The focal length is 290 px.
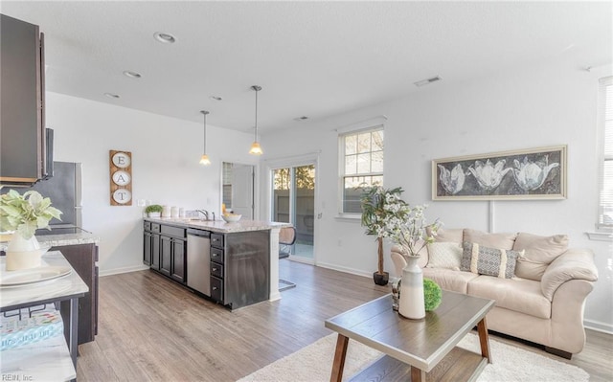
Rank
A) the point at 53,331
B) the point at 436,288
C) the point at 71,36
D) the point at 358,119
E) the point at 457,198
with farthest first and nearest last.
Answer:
the point at 358,119, the point at 457,198, the point at 71,36, the point at 436,288, the point at 53,331

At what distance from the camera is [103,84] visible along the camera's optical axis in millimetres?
3840

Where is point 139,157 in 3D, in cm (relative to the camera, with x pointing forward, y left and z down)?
(498, 287, -58)

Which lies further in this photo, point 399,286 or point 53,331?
point 399,286

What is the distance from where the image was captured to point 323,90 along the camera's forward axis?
3.99 meters

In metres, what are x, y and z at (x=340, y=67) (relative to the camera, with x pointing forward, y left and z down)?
(3.29, -0.39, -1.40)

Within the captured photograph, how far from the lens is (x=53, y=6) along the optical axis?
225 centimetres

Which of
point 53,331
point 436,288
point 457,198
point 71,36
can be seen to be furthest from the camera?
point 457,198

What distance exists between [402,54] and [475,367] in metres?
2.79

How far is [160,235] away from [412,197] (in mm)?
3832

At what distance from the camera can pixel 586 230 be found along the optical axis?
2875mm

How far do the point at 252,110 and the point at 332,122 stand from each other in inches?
56.1

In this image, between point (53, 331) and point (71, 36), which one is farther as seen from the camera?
point (71, 36)

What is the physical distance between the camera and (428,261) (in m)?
3.29

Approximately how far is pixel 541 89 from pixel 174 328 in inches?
179

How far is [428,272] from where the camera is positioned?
3.04 meters

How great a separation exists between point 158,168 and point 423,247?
453 centimetres

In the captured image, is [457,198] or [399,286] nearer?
[399,286]

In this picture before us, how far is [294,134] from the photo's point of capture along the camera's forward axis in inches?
233

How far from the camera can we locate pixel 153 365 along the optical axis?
7.12ft

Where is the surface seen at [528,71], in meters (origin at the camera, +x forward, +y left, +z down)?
(3.24, -2.48, -1.34)

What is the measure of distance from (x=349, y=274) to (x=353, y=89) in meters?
2.86

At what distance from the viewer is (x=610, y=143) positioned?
110 inches
